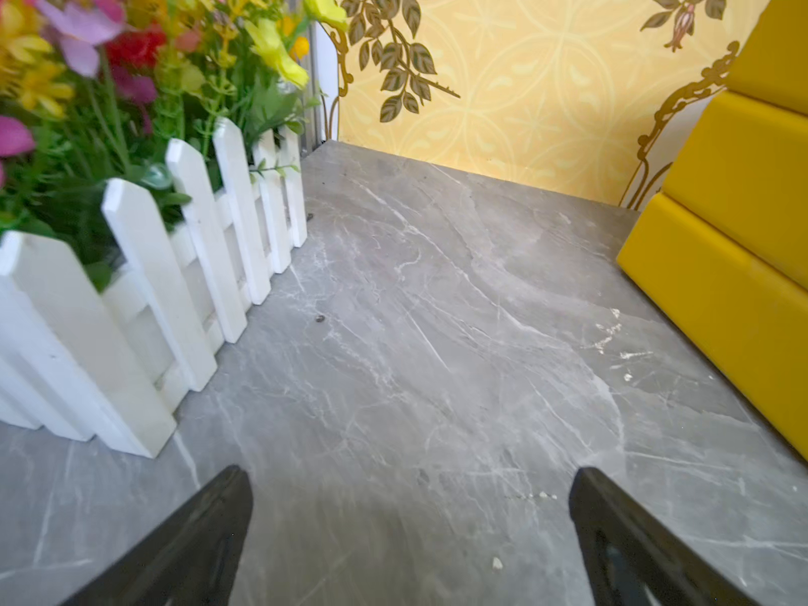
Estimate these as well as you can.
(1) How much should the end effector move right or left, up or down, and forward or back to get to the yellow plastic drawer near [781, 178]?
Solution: 23.2 cm right, 5.4 cm up, 15.3 cm forward.
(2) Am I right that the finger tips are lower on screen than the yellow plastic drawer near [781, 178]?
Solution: Yes.
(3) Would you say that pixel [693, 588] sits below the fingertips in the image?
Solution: Yes.
